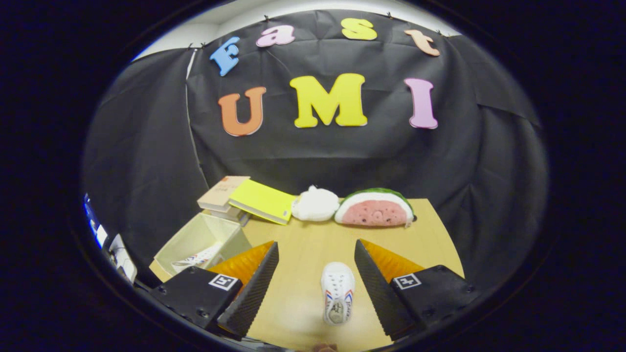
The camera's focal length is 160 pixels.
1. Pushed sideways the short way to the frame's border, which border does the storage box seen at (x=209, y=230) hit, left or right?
left
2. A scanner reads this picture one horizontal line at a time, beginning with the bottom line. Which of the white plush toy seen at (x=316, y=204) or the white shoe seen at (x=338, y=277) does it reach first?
the white shoe
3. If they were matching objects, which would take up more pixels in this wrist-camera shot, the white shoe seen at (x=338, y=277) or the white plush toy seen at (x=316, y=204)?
the white shoe
